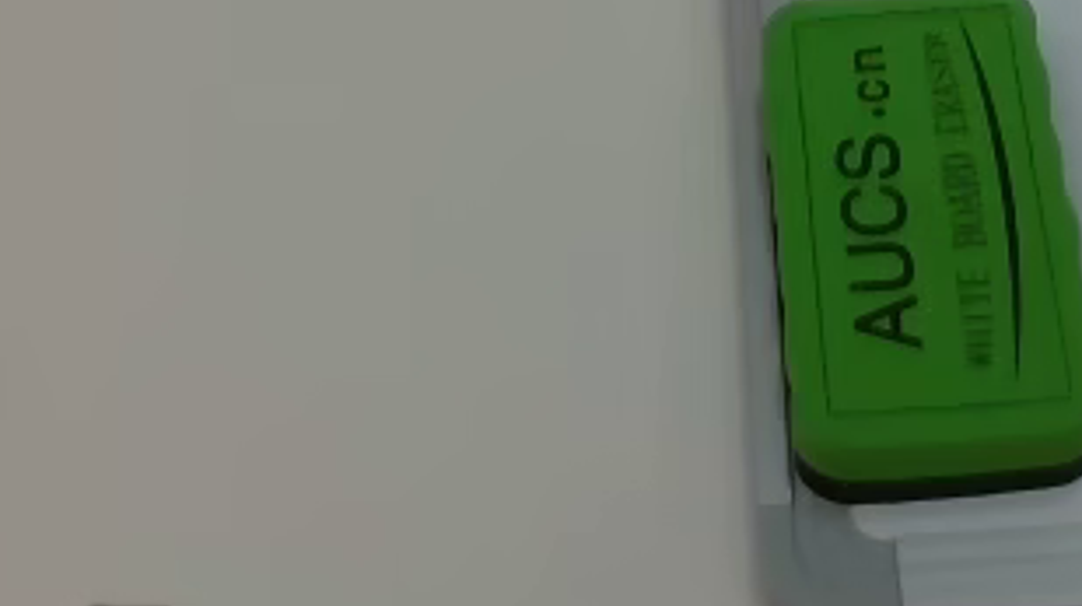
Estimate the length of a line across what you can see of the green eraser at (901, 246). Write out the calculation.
True size ~ 5.7 cm
Edges: (779, 257), (1076, 231)
Size in pixels = sqrt((1076 - 779)**2 + (257 - 231)**2) = 298 px
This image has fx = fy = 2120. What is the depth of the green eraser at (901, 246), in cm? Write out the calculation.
Depth = focal length * true size / size in pixels = 2120 * 5.7 / 298 = 40.6 cm
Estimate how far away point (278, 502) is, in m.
0.412
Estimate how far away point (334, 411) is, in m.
0.423
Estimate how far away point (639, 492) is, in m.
0.410
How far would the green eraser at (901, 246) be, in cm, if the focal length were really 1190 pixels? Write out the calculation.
Depth = focal length * true size / size in pixels = 1190 * 5.7 / 298 = 22.8 cm
